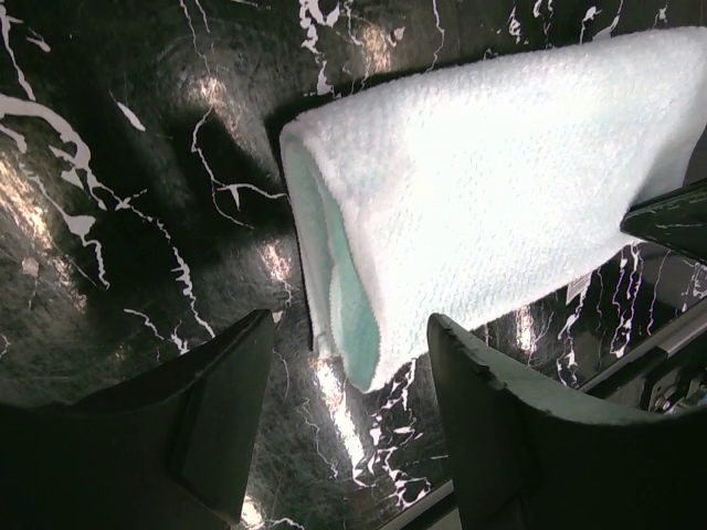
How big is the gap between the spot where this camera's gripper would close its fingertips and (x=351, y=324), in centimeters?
3.5

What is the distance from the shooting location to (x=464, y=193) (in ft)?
0.607

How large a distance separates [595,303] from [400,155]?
23.4 centimetres

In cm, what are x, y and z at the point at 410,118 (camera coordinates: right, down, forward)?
(1.9, -5.3, 15.0)

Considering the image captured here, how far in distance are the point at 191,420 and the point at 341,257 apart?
9.2 centimetres

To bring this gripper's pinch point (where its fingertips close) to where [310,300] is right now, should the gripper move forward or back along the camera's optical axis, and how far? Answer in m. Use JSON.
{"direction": "forward", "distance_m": 0.045}

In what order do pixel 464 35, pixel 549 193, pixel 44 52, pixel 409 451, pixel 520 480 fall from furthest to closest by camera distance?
pixel 409 451, pixel 549 193, pixel 464 35, pixel 44 52, pixel 520 480

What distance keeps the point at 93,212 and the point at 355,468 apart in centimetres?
20.1

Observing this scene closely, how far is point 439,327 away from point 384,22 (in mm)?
116

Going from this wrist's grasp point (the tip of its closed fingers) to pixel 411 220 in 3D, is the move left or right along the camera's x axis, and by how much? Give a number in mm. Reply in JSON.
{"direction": "right", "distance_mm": 24}

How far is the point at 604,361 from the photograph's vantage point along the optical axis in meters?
0.353

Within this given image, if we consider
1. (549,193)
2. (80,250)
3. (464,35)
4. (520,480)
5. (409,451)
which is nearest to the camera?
(520,480)

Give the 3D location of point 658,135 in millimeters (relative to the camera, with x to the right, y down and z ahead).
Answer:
(165, -73, 231)

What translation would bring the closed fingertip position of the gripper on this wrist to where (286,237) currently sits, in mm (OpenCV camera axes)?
(-26, -32, 29)

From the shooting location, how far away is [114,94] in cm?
13.2

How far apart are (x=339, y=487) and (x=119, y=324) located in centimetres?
16.8

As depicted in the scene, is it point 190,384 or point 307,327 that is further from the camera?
point 307,327

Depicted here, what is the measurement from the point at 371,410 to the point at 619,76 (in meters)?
0.208

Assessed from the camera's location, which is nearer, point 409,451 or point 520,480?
point 520,480

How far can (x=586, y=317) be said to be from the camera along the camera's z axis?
12.32 inches

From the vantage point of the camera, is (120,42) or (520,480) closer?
(520,480)

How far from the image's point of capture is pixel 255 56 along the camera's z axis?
0.146 meters

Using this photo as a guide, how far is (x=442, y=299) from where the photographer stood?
0.204m

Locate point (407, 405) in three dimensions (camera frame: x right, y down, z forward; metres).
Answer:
(0.031, 0.082, 0.257)

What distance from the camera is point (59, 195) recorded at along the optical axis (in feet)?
0.445

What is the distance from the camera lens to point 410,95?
150 millimetres

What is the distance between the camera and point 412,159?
15.8 cm
